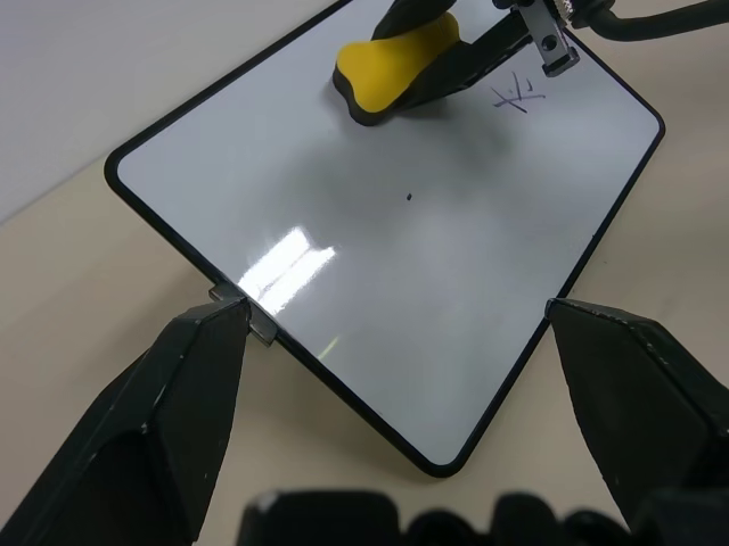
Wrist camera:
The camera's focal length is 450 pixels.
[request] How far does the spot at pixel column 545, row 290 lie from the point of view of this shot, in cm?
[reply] Maybe 21.8 cm.
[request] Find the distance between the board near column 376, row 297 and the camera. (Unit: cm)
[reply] 19.2 cm or so.
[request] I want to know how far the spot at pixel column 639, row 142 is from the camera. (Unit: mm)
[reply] Depth: 274 mm.
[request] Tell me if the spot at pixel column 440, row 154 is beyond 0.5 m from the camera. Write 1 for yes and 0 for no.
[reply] 0
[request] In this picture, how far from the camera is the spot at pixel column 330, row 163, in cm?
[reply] Roughly 20.1 cm.
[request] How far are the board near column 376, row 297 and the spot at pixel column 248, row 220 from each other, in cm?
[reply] It comes to 6.2 cm.
